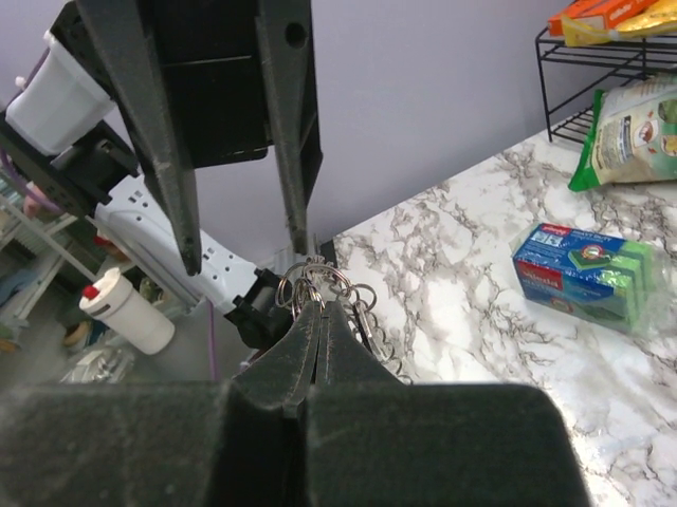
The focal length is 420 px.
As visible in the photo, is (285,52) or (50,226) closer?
(285,52)

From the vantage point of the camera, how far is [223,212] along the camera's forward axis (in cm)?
79.9

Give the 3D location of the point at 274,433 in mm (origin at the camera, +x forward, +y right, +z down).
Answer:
(47, -8, 20)

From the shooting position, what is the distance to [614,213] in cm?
52.8

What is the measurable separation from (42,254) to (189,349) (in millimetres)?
2416

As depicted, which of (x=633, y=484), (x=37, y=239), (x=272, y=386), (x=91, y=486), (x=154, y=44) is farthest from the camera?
(x=37, y=239)

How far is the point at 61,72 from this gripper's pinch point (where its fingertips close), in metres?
0.309

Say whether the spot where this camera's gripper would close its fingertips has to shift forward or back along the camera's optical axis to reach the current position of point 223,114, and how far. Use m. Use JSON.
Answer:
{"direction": "forward", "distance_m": 0.041}

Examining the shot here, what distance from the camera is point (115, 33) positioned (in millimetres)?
142

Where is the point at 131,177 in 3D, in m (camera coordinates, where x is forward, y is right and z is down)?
(0.478, -0.243, -0.090)

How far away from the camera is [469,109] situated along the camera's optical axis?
2.384 ft

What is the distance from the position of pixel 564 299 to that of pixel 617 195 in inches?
8.23

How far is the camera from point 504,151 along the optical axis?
2.428ft

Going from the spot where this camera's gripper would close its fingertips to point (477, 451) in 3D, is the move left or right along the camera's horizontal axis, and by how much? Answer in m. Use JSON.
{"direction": "right", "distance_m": 0.016}

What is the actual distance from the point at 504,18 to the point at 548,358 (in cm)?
52.9

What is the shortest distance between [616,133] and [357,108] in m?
0.384

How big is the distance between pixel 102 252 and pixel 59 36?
8.923 feet

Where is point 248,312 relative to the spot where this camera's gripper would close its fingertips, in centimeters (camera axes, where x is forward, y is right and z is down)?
(36.3, -10.9, 5.0)

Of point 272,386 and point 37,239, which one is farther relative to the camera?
point 37,239

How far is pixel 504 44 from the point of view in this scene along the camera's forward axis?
0.671 metres

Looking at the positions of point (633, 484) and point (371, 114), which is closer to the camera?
point (633, 484)

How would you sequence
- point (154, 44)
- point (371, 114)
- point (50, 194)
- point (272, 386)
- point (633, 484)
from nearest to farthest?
point (272, 386)
point (154, 44)
point (633, 484)
point (50, 194)
point (371, 114)

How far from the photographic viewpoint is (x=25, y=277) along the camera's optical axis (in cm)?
239.7

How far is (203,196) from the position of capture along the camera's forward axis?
0.774 metres

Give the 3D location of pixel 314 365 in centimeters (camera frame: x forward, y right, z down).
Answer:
(8.9, -0.6, 2.4)

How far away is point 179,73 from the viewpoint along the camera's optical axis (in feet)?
0.569

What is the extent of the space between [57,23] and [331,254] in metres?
0.552
